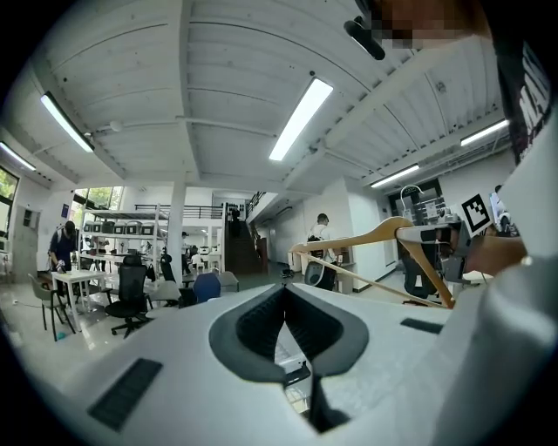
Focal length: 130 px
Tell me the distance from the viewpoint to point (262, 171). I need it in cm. 276.2
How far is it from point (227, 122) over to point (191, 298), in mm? 2532
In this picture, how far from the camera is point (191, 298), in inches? 66.1
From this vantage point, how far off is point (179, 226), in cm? 221.1
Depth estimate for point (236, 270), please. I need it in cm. 451.6
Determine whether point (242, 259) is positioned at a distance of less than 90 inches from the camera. No
